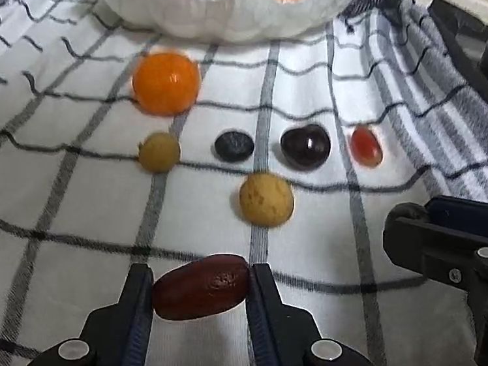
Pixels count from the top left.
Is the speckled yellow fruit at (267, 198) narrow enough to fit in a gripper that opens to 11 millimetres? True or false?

false

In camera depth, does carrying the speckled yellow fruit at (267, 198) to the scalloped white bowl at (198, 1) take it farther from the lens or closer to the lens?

farther

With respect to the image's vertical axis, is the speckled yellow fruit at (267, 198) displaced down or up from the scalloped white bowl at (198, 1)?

down

